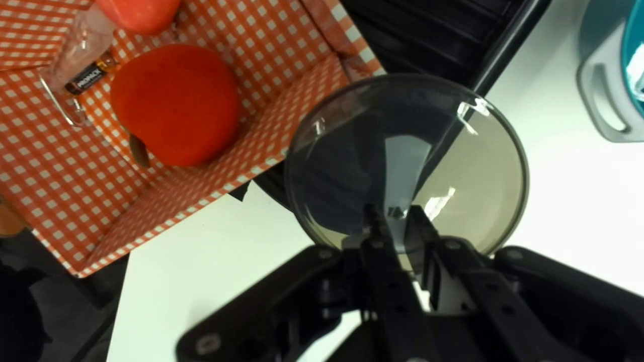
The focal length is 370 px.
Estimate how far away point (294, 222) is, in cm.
35.9
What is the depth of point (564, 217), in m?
0.288
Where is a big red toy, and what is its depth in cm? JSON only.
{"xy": [176, 105], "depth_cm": 22.3}
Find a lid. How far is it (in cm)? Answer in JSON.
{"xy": [347, 171], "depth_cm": 17.0}
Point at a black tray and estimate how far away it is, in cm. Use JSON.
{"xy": [437, 35], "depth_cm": 26.1}
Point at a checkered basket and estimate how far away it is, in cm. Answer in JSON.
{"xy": [276, 128], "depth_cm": 21.3}
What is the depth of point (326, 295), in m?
0.119
